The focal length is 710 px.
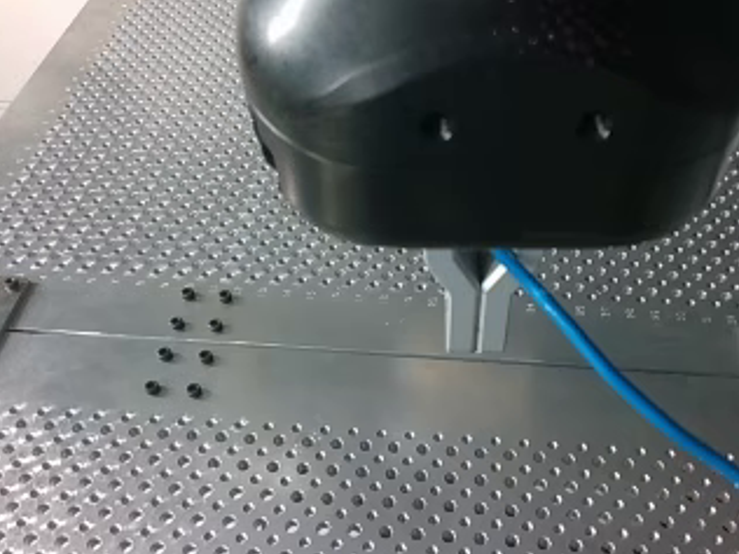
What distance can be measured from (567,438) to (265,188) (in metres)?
0.360

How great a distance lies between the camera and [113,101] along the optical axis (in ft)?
2.542

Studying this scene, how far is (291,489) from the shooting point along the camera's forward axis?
46.9 centimetres

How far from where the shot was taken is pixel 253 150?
714mm

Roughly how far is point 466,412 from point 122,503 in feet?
0.772

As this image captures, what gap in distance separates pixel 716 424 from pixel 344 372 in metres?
0.271

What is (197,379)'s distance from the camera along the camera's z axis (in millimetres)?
532

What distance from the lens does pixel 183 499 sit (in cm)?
46.9

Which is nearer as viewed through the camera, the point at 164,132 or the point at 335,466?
the point at 335,466

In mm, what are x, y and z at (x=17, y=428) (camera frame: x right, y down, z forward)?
(-242, 106, 510)

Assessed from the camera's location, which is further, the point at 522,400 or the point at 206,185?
the point at 206,185

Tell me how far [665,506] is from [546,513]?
0.078 meters

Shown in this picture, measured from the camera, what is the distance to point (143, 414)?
1.685 ft

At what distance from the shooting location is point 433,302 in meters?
0.573

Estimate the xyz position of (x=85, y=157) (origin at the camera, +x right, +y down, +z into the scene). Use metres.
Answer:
(-0.272, -0.114, 0.714)

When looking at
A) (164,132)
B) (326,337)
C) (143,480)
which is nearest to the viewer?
(143,480)

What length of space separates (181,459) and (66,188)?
1.051 ft

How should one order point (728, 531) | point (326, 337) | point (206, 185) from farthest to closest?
point (206, 185) → point (326, 337) → point (728, 531)

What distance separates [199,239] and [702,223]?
44.6 cm

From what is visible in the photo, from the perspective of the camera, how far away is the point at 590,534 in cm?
44.0

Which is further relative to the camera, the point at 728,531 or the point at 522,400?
the point at 522,400

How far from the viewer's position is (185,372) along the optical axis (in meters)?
0.536

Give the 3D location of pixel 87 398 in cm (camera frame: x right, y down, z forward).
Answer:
(-20.1, 8.7, 52.5)
